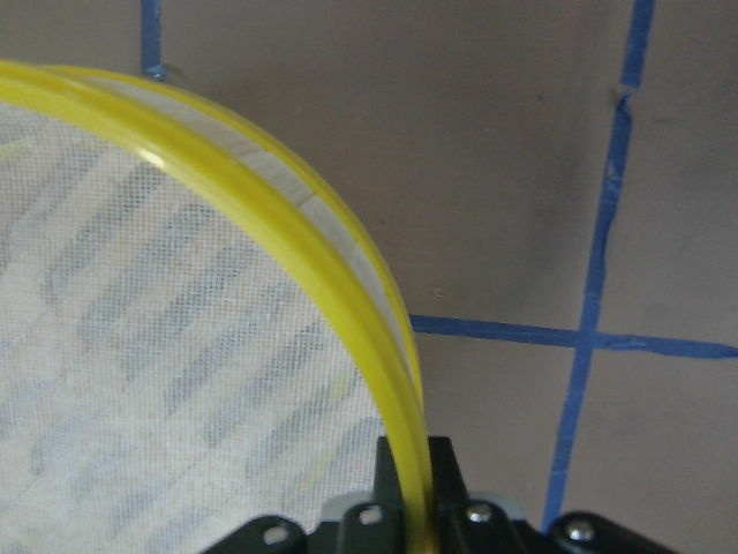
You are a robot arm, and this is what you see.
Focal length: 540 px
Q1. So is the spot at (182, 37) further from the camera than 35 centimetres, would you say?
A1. No.

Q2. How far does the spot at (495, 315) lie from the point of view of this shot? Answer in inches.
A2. 11.7 inches.

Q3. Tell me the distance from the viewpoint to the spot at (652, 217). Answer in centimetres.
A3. 28.1 centimetres.

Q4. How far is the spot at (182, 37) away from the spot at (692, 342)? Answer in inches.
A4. 12.4 inches.

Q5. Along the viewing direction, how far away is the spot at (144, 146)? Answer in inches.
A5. 4.1 inches.

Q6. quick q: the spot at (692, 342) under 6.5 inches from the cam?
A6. No.

